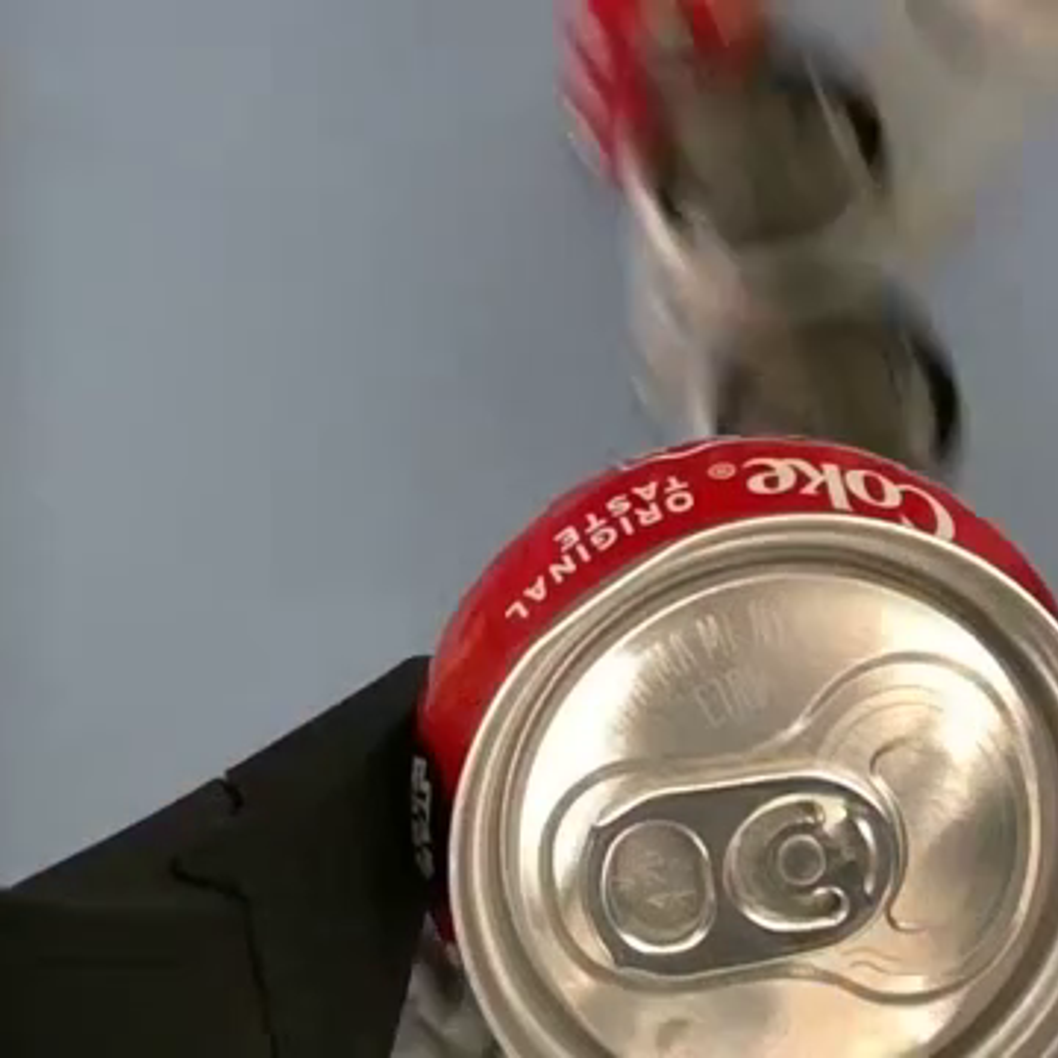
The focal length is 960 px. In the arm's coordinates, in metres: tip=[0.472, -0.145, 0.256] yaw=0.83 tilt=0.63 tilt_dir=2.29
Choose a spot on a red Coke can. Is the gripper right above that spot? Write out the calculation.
Red Coke can: at (777, 771)
Going straight down, the gripper lands at: (742, 704)
Error right in the image ≈ -0.004 m
Error up in the image ≈ -0.009 m
Image right, in the arm's axes = (cos(yaw), sin(yaw)) = (cos(0.83), sin(0.83)) = (0.675, 0.738)
Image up, in the arm's axes = (-sin(yaw), cos(yaw)) = (-0.738, 0.675)
Move = error right × image right + error up × image up = -0.004 × (0.675, 0.738) + (-0.009) × (-0.738, 0.675) = (0.004, -0.009) m
New position = tip + move = (0.472, -0.145) + (0.004, -0.009) = (0.476, -0.154) m
Distance to move = √(0.004² + (-0.009)²) = 0.010 m
Lined up (within 0.02 m)? 0.010 < 0.02, so yes
